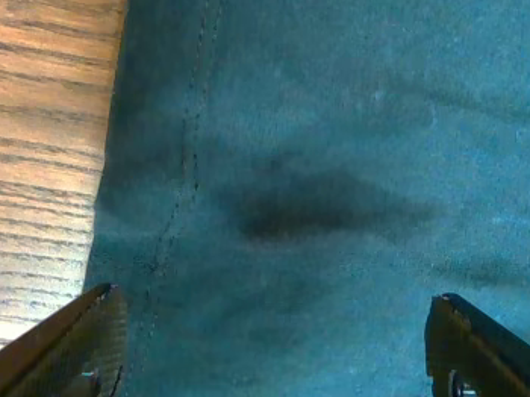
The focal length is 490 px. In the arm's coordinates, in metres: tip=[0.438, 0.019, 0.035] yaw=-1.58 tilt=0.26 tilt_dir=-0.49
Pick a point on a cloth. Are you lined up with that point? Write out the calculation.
Cloth: at (438, 111)
Going straight down, the gripper lands at: (258, 227)
Gap right in the picture ≈ 0.049 m
Gap up in the picture ≈ 0.032 m
Picture right, in the arm's axes = (cos(yaw), sin(yaw)) = (cos(-1.58), sin(-1.58)) = (-0.009, -1.000)
Picture up, in the arm's axes = (-sin(yaw), cos(yaw)) = (1.000, -0.009)
Move = gap right · picture right + gap up · picture up = 0.049 · (-0.009, -1.000) + 0.032 · (1.000, -0.009) = (0.032, -0.049) m
New position = tip + move = (0.438, 0.019) + (0.032, -0.049) = (0.470, -0.030) m
Length of the move = √(0.032² + (-0.049)²) = 0.059 m
Lined up (within 0.02 m)? 0.059 ≥ 0.02, so no
